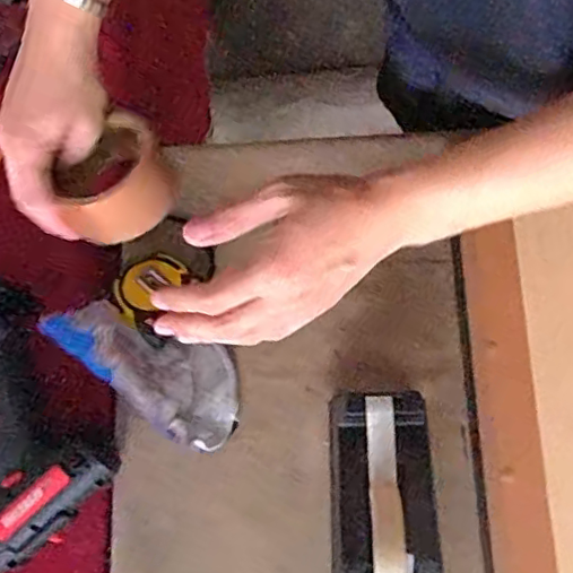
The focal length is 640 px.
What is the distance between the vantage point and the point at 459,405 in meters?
0.53

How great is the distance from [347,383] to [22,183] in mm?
292

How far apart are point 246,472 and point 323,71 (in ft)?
3.51

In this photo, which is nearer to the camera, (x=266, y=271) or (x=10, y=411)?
(x=266, y=271)

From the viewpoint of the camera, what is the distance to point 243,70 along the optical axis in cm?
139.4

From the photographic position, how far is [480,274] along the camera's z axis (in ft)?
1.72

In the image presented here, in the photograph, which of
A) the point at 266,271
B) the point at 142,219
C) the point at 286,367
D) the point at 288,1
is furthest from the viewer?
the point at 288,1

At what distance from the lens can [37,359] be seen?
21.36 inches

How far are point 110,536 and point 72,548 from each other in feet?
0.09

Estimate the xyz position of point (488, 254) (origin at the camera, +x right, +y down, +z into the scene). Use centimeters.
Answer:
(17.1, -2.7, 52.5)

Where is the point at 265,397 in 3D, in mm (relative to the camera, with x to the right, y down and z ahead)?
(-16, 92, 546)

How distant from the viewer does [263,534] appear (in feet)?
1.68

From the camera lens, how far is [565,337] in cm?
51.1

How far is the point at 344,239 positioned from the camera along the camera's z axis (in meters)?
0.39

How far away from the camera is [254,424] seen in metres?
0.54

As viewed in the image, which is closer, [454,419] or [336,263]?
[336,263]

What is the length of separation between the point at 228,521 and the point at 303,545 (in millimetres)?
61

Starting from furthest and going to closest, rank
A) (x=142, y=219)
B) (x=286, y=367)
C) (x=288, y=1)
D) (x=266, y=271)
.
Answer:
(x=288, y=1) → (x=286, y=367) → (x=142, y=219) → (x=266, y=271)

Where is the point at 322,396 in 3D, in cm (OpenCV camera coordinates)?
(3.3, 9.2, 54.6)

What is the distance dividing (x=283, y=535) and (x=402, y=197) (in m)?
0.29

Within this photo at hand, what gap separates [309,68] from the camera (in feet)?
4.59

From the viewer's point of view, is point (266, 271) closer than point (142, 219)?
Yes

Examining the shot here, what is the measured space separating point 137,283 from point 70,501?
173 mm
